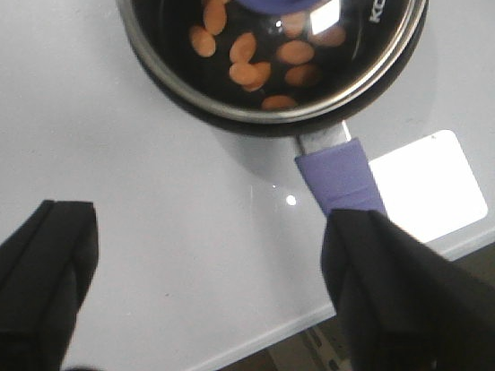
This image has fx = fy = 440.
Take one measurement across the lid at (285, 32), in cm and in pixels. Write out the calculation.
Actual size ≈ 15.6 cm
Opposite edges: (127, 32), (412, 32)
Apparent size = 412 - 127 = 285 px
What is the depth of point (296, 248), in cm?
33.4
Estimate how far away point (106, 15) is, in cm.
33.9
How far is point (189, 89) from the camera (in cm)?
24.9
